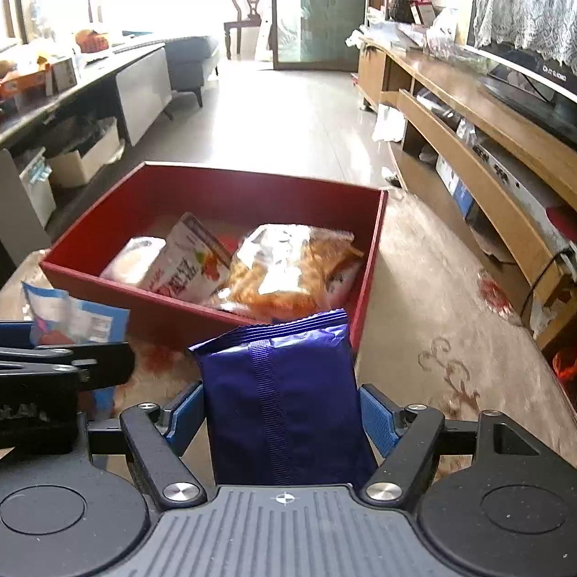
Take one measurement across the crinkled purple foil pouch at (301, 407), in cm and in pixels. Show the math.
True size ≈ 5.8 cm
Opposite edges: (207, 424), (358, 397)
Size in pixels = √((358 - 207)² + (424 - 397)²) = 153 px
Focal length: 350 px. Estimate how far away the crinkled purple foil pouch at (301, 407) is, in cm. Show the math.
Distance = focal length · true size / size in pixels = 350 · 5.8 / 153 = 13.3 cm
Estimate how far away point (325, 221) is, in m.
0.330
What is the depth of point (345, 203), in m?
0.311
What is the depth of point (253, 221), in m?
0.357
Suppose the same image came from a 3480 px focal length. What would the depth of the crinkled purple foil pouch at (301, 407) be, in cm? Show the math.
Distance = focal length · true size / size in pixels = 3480 · 5.8 / 153 = 131.9 cm
